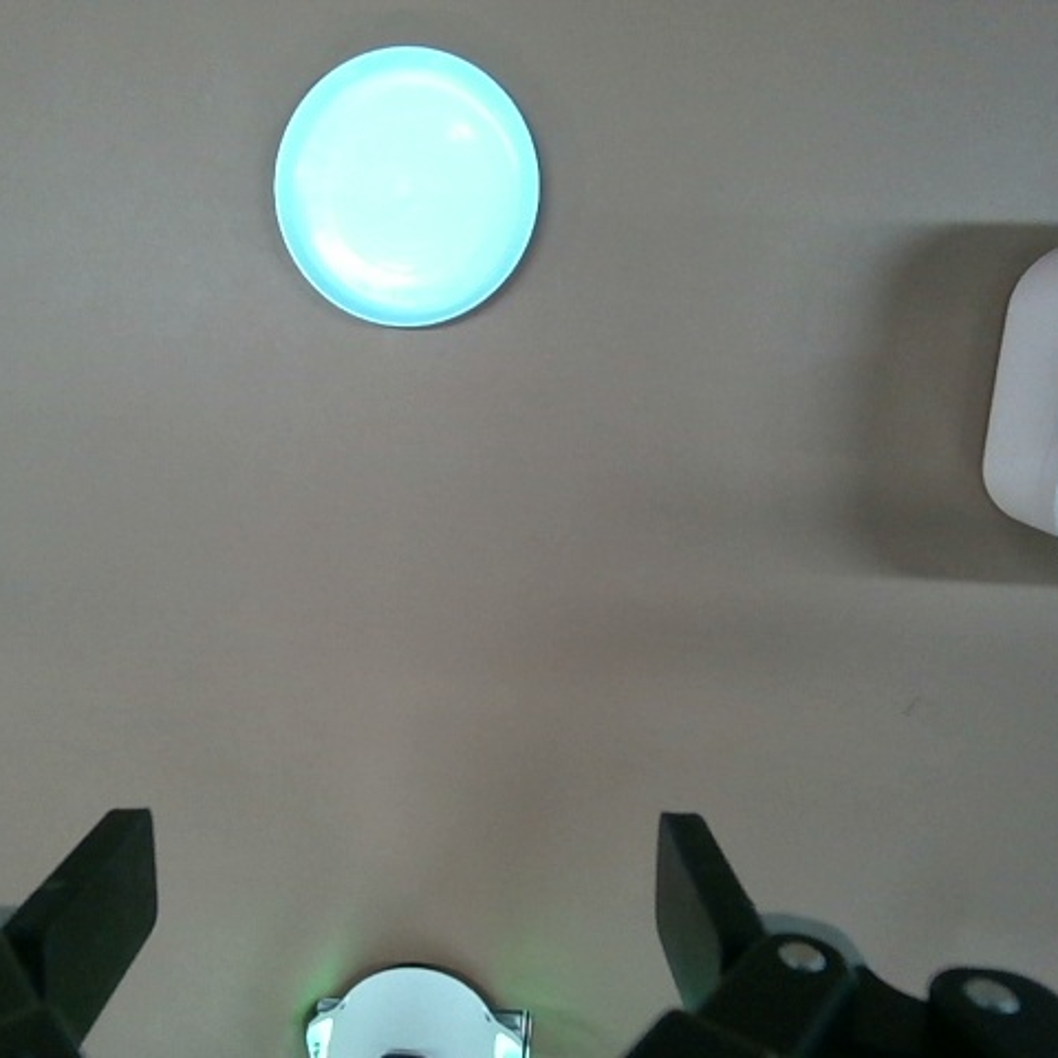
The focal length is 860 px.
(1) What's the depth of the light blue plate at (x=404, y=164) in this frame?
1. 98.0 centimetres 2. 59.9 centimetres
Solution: 2
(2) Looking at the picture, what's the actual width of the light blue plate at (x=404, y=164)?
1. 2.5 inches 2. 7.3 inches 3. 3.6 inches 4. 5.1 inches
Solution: 2
